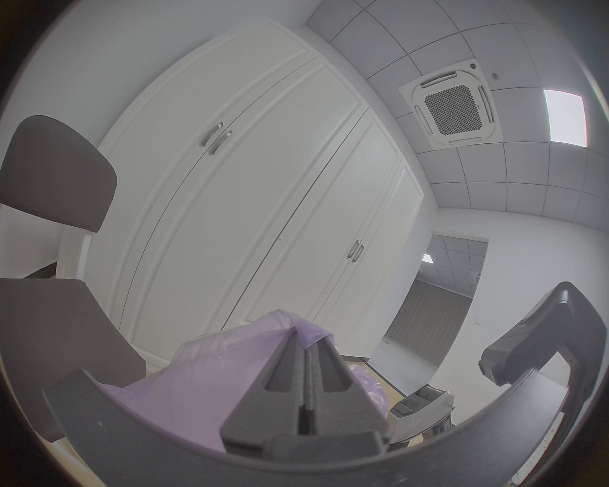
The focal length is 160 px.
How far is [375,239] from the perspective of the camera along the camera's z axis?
89.6cm

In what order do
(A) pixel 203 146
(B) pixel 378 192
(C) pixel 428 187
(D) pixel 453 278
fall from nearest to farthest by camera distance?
(A) pixel 203 146
(B) pixel 378 192
(C) pixel 428 187
(D) pixel 453 278

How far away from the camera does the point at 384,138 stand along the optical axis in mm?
813

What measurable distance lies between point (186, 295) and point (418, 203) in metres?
1.48

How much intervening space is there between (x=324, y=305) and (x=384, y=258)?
480 millimetres

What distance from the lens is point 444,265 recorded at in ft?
12.62

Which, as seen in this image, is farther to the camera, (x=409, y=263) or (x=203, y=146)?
(x=409, y=263)

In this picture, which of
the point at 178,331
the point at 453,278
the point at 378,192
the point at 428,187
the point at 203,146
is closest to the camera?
the point at 203,146

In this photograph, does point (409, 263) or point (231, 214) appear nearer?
point (231, 214)

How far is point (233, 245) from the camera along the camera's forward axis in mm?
570

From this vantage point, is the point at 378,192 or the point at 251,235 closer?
the point at 251,235

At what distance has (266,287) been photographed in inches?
25.82

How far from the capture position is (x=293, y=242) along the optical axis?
26.56 inches

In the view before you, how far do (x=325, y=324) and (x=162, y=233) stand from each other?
2.823 ft

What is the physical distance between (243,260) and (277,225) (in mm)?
186

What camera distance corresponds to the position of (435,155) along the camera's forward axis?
1.66m

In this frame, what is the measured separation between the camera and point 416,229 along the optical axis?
6.906ft

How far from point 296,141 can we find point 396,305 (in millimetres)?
2557

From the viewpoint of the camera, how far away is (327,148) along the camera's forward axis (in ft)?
2.18

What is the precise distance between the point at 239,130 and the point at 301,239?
0.49m

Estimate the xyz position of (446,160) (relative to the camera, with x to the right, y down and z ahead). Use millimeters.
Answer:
(1879, -1099, 1587)

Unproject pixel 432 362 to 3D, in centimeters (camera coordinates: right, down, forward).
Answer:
(437.7, 402.9, 391.4)

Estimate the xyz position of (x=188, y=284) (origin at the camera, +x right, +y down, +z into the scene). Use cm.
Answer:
(-42.3, 14.6, 51.6)
